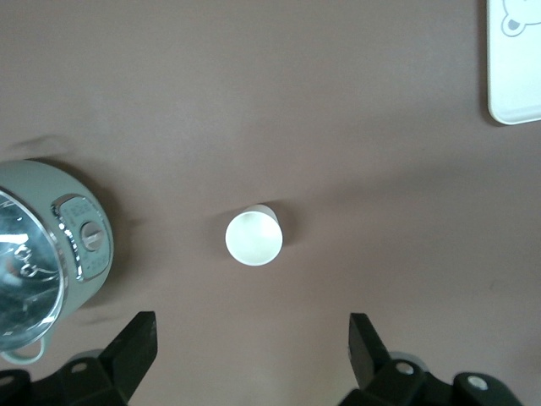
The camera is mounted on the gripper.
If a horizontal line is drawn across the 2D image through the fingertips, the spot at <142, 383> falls below it.
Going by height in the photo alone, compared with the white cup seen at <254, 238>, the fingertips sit lower.
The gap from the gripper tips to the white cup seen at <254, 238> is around 28.7cm.
